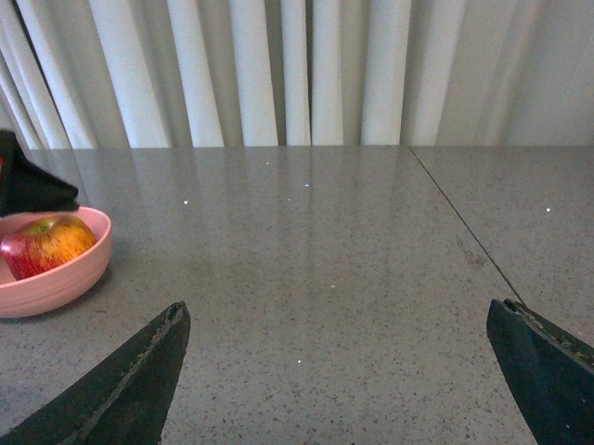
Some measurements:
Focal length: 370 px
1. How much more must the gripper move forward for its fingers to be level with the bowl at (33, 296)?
0.143 m
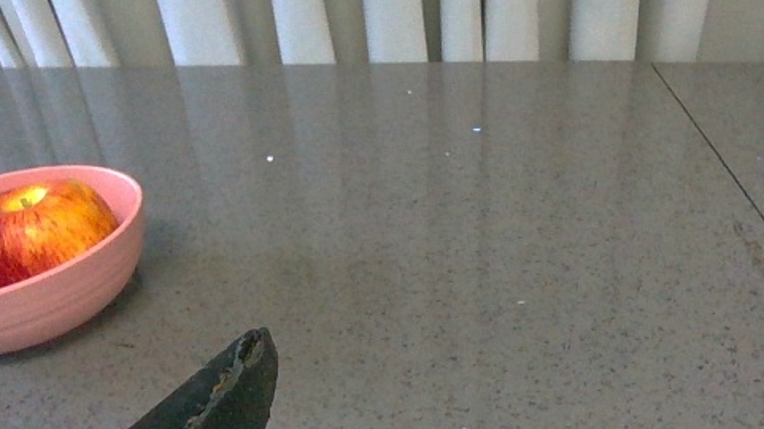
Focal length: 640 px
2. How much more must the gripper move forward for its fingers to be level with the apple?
0.189 m
